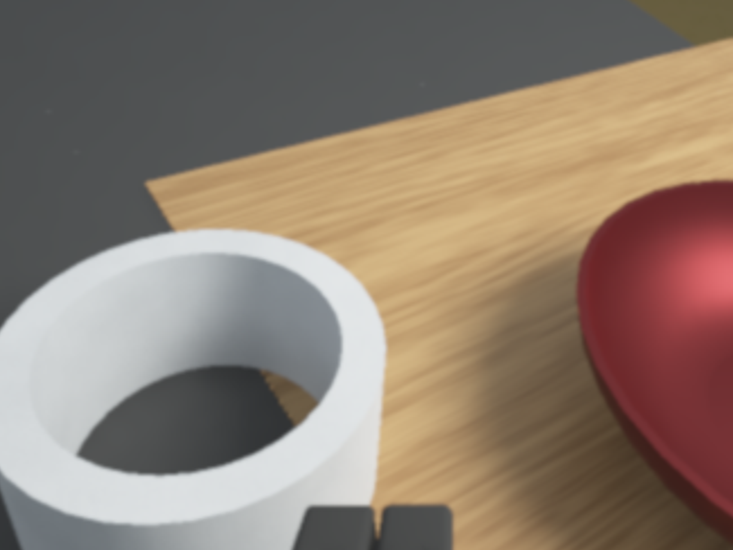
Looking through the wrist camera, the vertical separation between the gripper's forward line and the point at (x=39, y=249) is 0.4 cm up.
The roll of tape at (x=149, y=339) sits 15.0 cm from the gripper's fingertips.
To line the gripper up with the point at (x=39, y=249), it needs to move 14.8 cm to the left.
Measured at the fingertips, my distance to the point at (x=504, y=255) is 21.1 cm.
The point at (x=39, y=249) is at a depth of 29.3 cm.
